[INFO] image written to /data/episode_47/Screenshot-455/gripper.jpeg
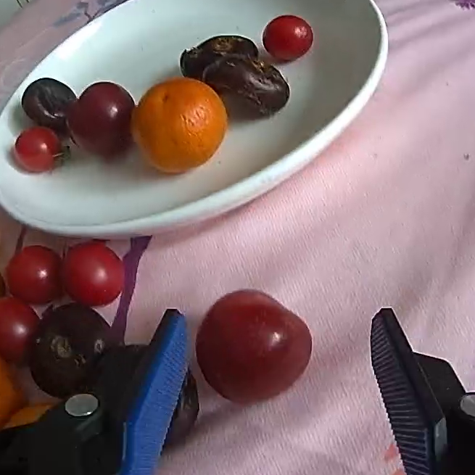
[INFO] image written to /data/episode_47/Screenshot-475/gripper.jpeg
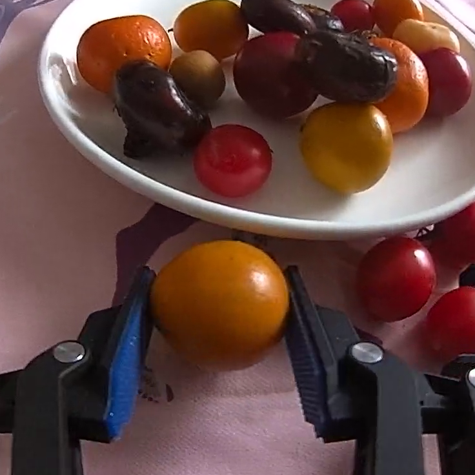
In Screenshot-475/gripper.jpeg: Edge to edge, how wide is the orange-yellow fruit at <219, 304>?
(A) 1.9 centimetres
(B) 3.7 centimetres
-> (B)
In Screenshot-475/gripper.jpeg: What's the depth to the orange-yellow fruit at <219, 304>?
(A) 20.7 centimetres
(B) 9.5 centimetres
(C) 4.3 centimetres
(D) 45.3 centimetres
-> (B)
